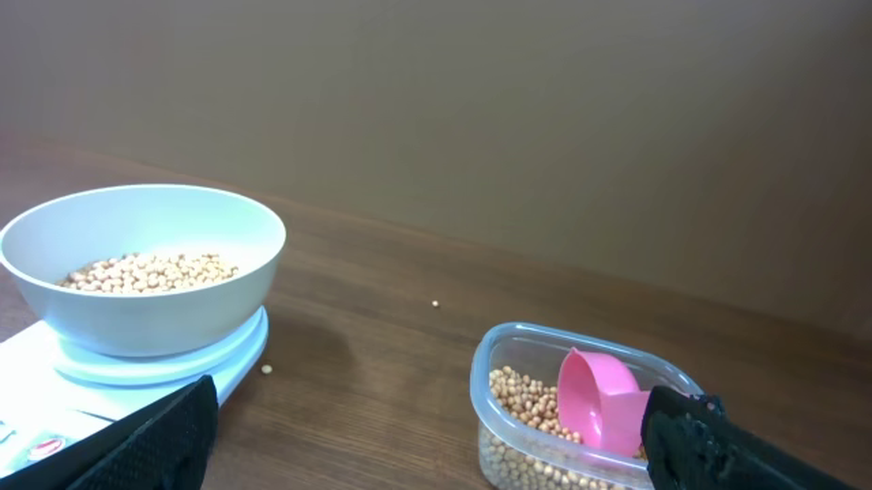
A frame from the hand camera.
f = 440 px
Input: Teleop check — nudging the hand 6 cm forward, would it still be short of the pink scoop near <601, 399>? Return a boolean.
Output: true
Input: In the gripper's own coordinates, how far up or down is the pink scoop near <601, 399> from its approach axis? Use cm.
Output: The gripper's vertical error to the pink scoop near <601, 399>, expressed in its own frame, is 12.2 cm down.
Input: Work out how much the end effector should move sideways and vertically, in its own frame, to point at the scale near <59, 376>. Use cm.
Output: The sideways and vertical offset from the gripper's axis to the scale near <59, 376> is 23.6 cm to the left and 11.9 cm down.
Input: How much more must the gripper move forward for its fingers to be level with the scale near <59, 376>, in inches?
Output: 5.6 in more.
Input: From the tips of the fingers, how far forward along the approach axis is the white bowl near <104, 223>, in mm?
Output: Approximately 243 mm.
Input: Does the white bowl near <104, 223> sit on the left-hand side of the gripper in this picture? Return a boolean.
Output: true
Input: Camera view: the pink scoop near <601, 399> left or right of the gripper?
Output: Right!
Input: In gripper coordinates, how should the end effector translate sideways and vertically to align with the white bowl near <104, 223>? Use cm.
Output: It's 25.7 cm to the left and 5.6 cm down in the gripper's frame.
